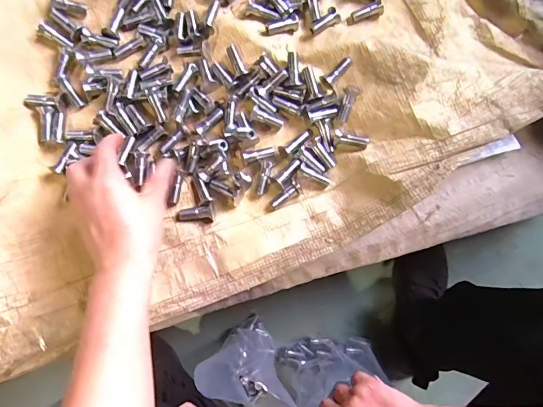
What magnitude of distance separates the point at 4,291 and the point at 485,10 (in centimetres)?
59.2

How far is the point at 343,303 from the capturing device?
27.32 inches

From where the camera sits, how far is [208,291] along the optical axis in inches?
14.91

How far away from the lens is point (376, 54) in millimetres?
409

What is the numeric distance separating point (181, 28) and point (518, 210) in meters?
0.433

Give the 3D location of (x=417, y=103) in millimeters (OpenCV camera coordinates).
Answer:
(146, -100, 390)

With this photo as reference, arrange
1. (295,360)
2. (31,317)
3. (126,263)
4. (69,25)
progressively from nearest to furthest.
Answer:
(126,263) → (31,317) → (69,25) → (295,360)

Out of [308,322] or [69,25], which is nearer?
[69,25]

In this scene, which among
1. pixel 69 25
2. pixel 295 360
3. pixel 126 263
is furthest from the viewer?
pixel 295 360

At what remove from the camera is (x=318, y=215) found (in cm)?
40.0

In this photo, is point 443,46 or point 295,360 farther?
point 295,360

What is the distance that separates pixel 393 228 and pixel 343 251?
59 millimetres

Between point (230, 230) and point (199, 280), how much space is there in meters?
0.057

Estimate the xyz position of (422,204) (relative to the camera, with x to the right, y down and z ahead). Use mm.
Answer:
(163, 1, 422)

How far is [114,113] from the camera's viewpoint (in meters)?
0.406

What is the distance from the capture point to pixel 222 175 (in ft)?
1.328

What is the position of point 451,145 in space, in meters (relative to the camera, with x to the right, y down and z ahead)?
(0.173, -0.055, 0.376)

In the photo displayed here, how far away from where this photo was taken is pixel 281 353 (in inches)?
26.57

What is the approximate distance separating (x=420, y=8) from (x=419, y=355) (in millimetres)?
491

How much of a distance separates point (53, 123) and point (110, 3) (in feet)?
0.504

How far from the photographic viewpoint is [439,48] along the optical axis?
0.432 m

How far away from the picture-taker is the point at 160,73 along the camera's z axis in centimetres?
41.9

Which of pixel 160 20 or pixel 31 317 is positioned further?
pixel 160 20
